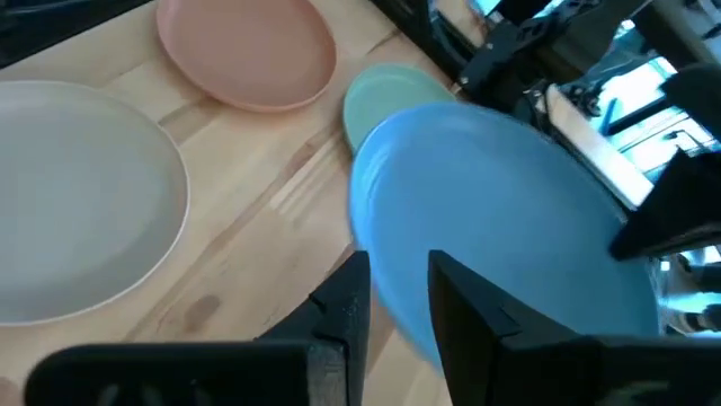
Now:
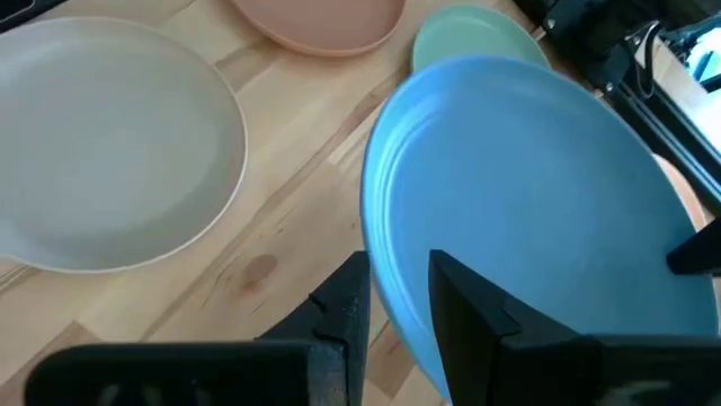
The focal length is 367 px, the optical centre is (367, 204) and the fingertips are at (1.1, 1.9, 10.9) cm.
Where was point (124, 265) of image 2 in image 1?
[62, 314]
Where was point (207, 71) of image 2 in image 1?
[150, 128]
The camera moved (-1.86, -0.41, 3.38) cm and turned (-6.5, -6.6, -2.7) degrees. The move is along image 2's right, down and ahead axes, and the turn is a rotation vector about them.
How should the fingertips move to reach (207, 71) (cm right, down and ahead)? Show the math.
Match in image 1: (150, 128)
Lens distortion: small
Without the rotation = (150, 128) rotated by (6.5, 6.6, 2.7) degrees = (203, 80)
Parallax in y = 80 − 71 = 9 px, too small to triangulate
Depth ≈ 29.4 cm
Right of the camera ≈ -12.9 cm
Down from the camera ≈ -10.8 cm
From the fingertips = (right, down, depth) − fingertips = (-12.9, -10.8, 29.4) − (1.1, 1.9, 10.9) = (-14.0, -12.7, 18.5) cm
Between the fingers? no
